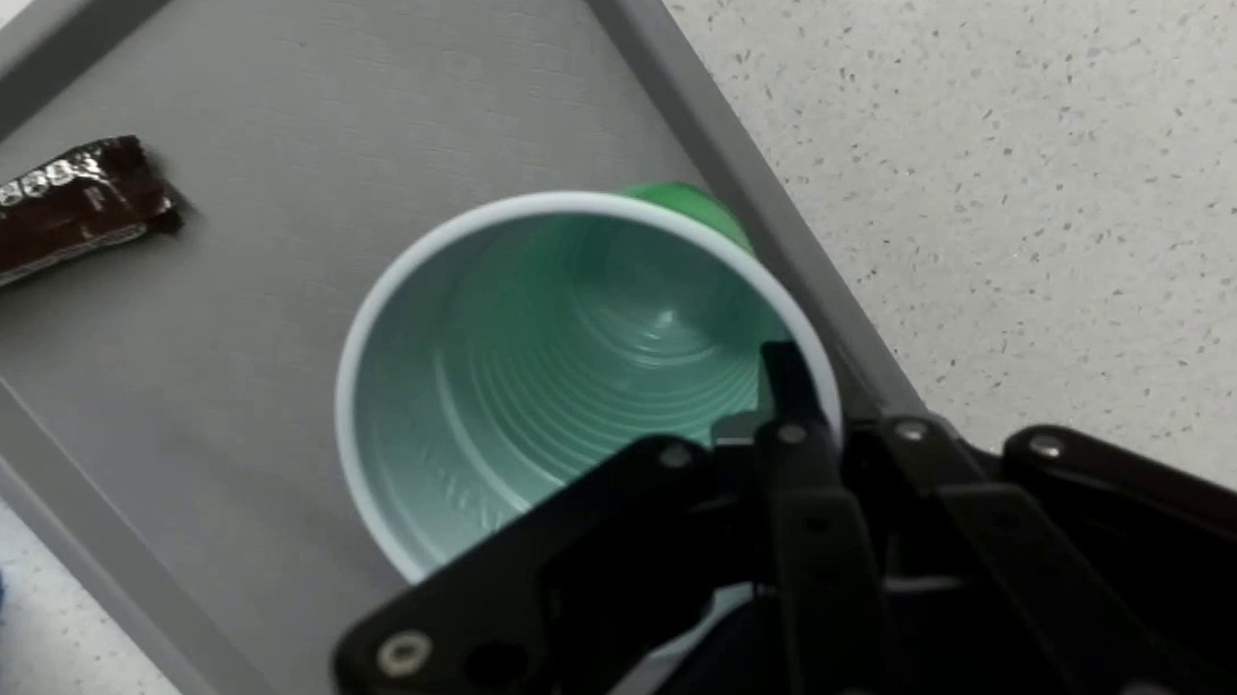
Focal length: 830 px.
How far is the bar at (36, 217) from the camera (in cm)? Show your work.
Physical size: about 3.1 cm
Opposite edges: (22, 175), (53, 266)
Size in pixels = sqrt((53 - 22)^2 + (266 - 175)^2) = 96 px
Distance from the camera = focal length * physical size / size in pixels = 830 * 3.1 / 96 = 26.8 cm
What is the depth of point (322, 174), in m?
0.29
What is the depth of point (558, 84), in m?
0.28
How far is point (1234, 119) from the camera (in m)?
0.28
